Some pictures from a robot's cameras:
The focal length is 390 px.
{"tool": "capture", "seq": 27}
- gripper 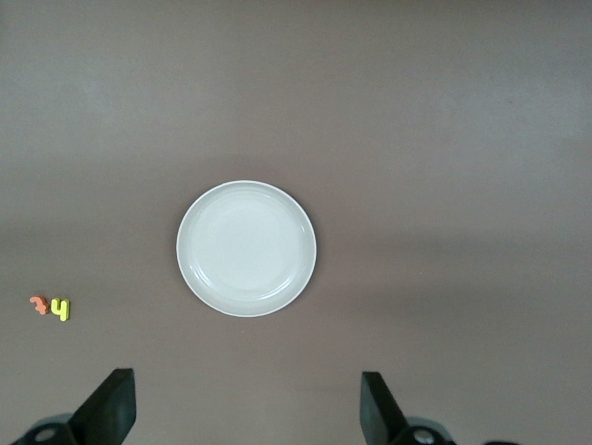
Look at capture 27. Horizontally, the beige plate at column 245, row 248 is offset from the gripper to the left.
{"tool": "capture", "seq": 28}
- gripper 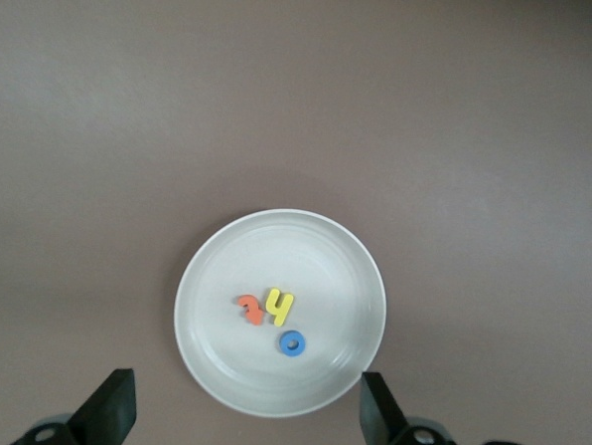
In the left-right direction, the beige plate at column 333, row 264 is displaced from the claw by 7 centimetres to the right.
